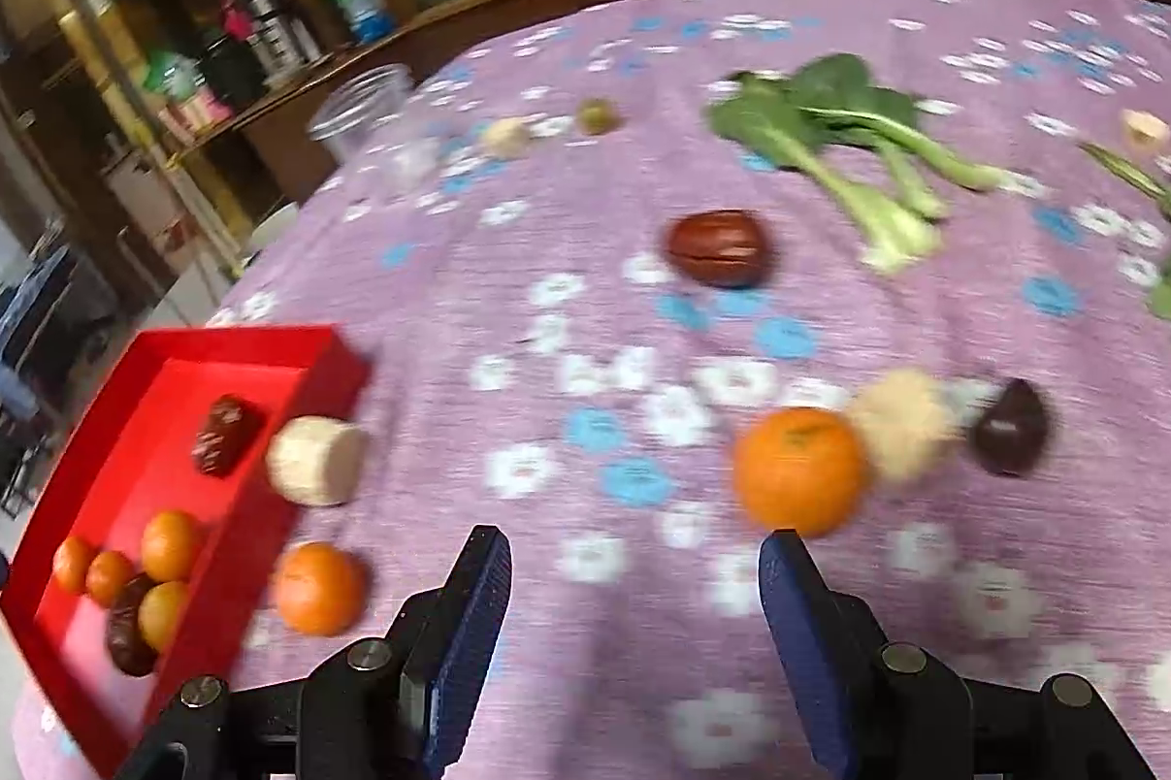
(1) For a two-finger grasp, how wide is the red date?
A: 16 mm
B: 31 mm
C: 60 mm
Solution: B
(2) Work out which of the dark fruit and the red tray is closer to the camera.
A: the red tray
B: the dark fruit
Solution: B
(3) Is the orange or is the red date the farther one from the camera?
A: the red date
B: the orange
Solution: A
